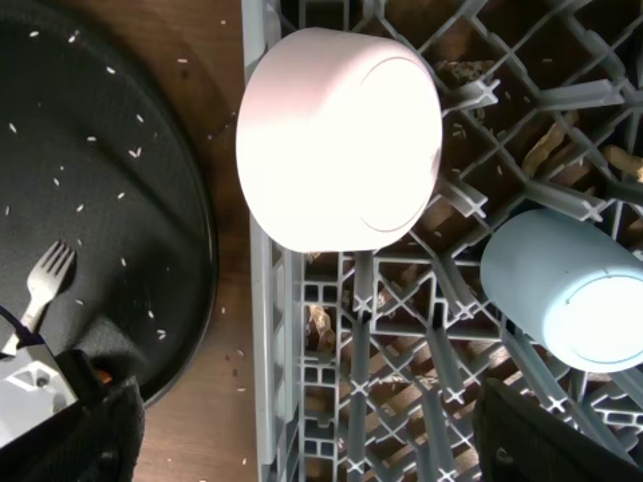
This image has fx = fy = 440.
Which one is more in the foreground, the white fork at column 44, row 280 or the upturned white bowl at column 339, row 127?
The upturned white bowl.
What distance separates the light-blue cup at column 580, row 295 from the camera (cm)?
20.3 cm.
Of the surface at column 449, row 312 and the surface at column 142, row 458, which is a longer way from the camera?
The surface at column 142, row 458.
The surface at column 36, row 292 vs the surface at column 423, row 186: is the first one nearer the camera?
No.
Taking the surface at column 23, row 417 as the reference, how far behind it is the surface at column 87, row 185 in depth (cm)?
7.8 cm.
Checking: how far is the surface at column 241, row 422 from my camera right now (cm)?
37.1 cm.
